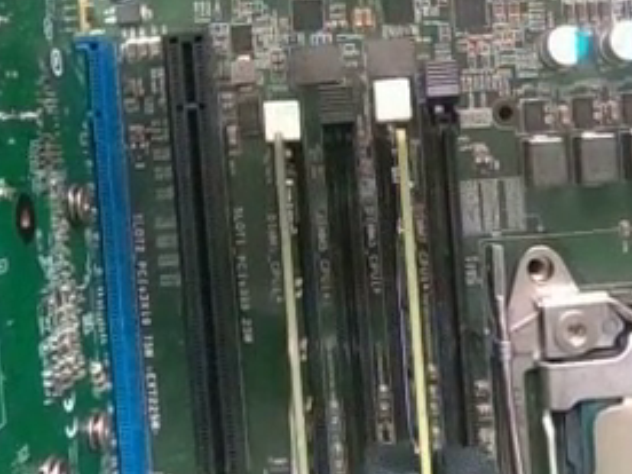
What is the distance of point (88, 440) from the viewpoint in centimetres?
16.7

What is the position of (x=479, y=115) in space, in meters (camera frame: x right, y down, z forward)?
(0.034, -0.025, 0.184)

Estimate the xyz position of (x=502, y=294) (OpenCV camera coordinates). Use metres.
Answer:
(0.038, 0.011, 0.185)

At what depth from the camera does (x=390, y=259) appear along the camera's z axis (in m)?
0.18

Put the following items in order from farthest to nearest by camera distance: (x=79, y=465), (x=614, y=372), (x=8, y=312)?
(x=614, y=372), (x=79, y=465), (x=8, y=312)

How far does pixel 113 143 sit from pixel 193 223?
0.02m

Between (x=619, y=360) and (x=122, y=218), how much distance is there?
0.10 metres

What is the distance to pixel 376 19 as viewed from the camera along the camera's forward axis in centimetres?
18.2

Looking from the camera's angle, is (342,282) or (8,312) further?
(342,282)

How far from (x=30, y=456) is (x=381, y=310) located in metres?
0.07

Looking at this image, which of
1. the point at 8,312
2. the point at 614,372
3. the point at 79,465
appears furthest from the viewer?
the point at 614,372

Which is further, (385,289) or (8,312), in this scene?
(385,289)

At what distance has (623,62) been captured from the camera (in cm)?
17.7

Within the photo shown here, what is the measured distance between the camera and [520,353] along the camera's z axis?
0.19 meters

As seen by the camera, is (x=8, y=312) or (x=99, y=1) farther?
(x=99, y=1)

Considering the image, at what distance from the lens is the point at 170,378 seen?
0.19 meters

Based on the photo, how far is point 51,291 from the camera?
0.15 meters

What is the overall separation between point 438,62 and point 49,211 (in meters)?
0.07

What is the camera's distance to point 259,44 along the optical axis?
184 millimetres

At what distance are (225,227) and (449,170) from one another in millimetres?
46

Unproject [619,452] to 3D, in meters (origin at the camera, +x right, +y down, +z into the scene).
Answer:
(0.061, 0.043, 0.184)

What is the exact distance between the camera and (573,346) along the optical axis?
182 millimetres

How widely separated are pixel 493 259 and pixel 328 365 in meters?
0.04
